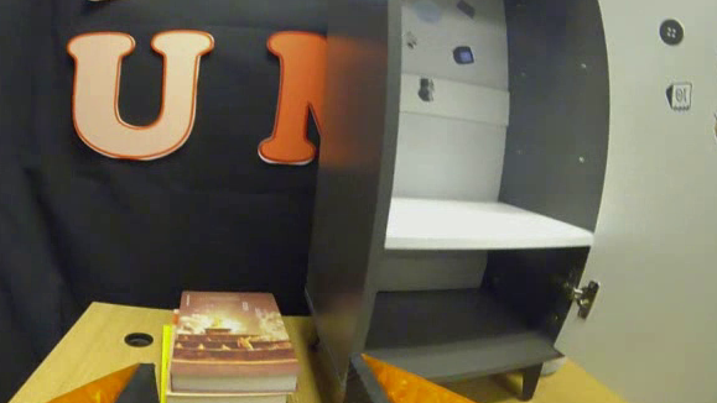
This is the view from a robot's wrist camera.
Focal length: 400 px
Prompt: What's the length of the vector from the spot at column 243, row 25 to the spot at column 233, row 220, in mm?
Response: 475 mm.

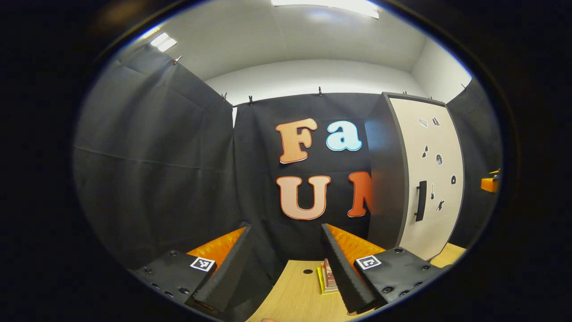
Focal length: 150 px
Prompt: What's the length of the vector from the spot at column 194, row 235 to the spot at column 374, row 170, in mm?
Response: 894 mm.

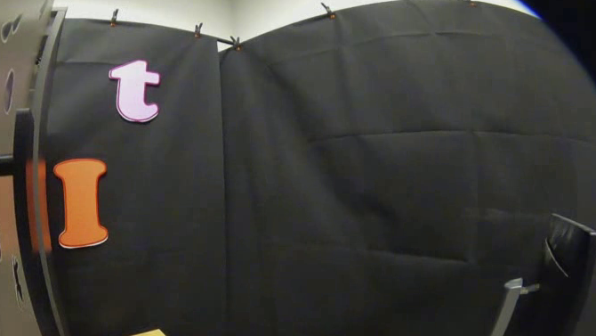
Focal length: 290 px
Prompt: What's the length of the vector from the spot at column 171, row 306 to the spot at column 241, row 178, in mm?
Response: 646 mm.

